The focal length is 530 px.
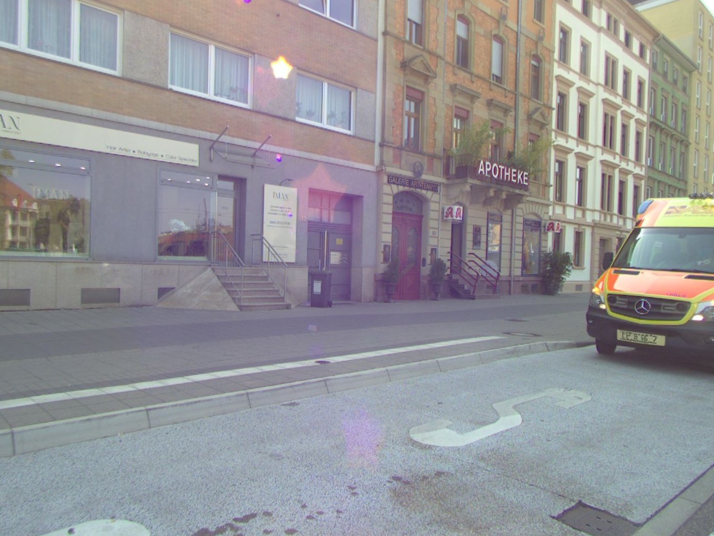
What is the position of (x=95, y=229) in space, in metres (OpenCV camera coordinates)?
(-6.18, -0.87, 12.02)

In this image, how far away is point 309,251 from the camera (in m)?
17.5

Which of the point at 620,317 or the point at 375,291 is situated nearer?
the point at 620,317

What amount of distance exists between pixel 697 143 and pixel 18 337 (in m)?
50.8

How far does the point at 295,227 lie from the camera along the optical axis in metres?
16.3

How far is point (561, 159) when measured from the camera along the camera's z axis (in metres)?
30.2

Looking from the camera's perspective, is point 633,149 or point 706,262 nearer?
point 706,262

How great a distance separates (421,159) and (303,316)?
10343 millimetres

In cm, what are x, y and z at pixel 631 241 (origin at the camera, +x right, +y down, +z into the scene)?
(465, -43, 970)

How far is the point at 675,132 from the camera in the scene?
1651 inches

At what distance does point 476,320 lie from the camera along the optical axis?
44.4 ft

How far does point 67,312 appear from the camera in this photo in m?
10.8

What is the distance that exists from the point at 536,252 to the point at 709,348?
67.3 feet

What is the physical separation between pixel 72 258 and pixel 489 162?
16.1 metres

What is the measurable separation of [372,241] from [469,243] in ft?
19.5

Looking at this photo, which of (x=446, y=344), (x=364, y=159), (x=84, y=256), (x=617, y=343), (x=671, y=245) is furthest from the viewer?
(x=364, y=159)

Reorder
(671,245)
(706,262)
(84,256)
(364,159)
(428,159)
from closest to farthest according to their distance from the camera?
1. (706,262)
2. (671,245)
3. (84,256)
4. (364,159)
5. (428,159)

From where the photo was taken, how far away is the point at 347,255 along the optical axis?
1881cm

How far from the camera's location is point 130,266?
12.6m

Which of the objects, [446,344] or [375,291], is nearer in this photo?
[446,344]

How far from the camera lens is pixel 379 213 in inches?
750

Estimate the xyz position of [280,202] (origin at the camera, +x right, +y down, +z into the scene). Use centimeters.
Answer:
(-230, -189, 1587)

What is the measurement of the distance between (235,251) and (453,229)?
10307mm
